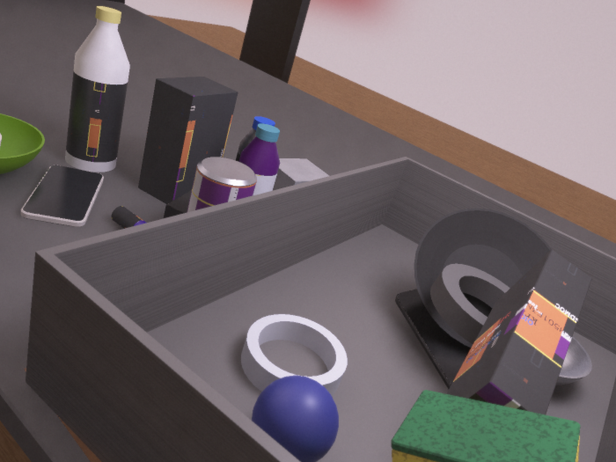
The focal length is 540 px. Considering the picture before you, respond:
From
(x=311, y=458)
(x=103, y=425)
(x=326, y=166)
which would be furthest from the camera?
(x=326, y=166)

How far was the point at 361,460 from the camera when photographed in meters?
0.44

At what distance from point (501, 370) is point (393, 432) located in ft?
0.49

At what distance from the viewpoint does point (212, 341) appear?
514 millimetres

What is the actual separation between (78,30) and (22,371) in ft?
4.19

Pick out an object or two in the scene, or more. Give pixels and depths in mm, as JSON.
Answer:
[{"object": "ball", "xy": [298, 416], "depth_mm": 382}, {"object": "phone", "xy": [63, 196], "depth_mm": 658}, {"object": "box", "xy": [525, 339], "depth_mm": 394}]

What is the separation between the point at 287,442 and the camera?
0.38m

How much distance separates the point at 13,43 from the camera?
1.18 m

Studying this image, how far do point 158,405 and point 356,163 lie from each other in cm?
87.7

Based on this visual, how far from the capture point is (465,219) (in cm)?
64.7

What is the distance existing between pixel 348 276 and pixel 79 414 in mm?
392

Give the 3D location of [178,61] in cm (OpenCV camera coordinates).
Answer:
(-35.4, -46.4, 147.3)

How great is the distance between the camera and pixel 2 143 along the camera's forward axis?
28.55 inches

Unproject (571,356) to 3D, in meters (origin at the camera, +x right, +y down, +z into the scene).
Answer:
(0.312, 0.149, 0.637)

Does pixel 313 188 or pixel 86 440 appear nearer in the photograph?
pixel 86 440

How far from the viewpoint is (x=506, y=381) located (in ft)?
1.19

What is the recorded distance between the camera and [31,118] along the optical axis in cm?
85.4
